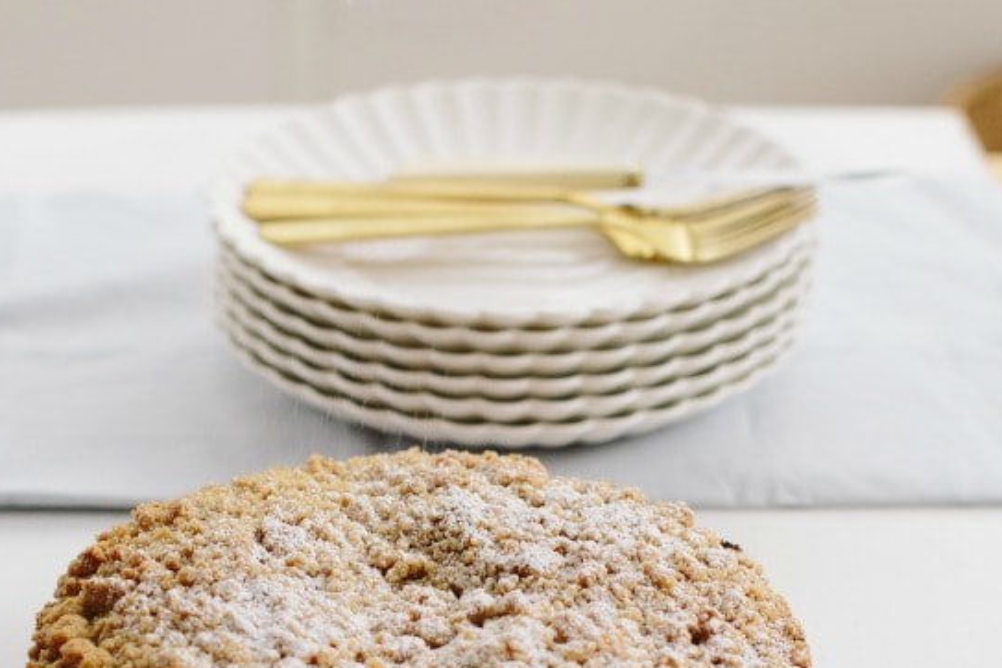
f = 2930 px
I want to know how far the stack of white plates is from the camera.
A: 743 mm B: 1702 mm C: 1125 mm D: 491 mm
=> C
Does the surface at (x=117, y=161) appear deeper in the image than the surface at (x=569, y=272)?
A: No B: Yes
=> B
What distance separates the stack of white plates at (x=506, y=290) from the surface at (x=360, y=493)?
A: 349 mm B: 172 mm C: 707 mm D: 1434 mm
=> B
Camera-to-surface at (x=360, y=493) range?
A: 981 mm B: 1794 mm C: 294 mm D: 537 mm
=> A
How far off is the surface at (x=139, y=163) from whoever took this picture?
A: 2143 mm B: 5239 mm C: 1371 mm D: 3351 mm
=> C
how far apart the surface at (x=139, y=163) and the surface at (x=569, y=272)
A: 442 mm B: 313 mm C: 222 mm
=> B
